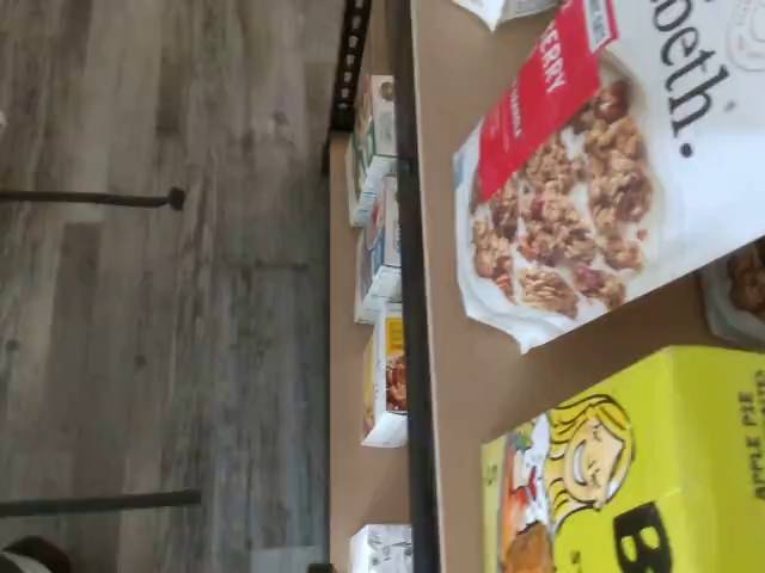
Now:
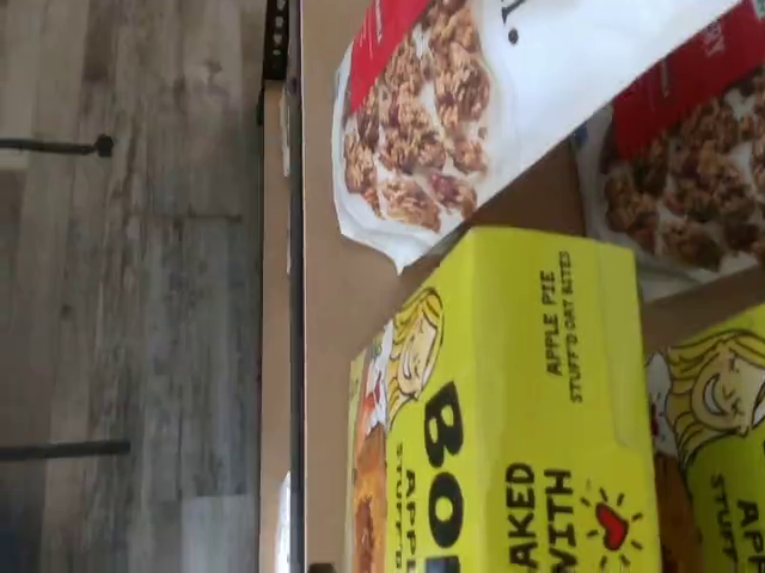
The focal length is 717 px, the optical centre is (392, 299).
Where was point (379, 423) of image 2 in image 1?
[539, 522]
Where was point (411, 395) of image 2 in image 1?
[589, 504]
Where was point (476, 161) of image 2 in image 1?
[631, 260]
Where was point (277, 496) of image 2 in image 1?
[349, 550]
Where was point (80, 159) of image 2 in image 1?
[153, 212]
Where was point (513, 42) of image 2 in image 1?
[685, 155]
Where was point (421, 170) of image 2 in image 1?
[565, 263]
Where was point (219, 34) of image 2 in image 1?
[284, 89]
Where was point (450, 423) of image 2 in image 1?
[653, 545]
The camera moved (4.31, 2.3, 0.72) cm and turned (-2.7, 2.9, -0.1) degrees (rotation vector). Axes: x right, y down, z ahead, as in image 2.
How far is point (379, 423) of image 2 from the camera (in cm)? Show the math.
Same point in image 1: (539, 522)
Lens distortion: small
Without the rotation = (539, 522) rotated by (2.7, -2.9, 0.1) degrees = (499, 484)
Parallax in x = 499 − 379 = 120 px
Pixels from centre = 499 − 392 = 107 px
Depth = (focal length × move right − pixels from centre × move ahead) ÷ parallax = (717 × 4.31 − 107 × 0.72) ÷ 120 = (3090.27 − 77.04) ÷ 120 = 3013.23 ÷ 120 = 25.1 cm
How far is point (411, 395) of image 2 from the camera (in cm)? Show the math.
Same point in image 1: (589, 504)
Lens distortion: small
Without the rotation = (589, 504) rotated by (2.7, -2.9, 0.1) degrees = (548, 466)
Parallax in x = 548 − 411 = 137 px
Pixels from centre = 548 − 392 = 156 px
Depth = (focal length × move right − pixels from centre × move ahead) ÷ parallax = (717 × 4.31 − 156 × 0.72) ÷ 137 = (3090.27 − 112.32) ÷ 137 = 2977.95 ÷ 137 = 21.7 cm
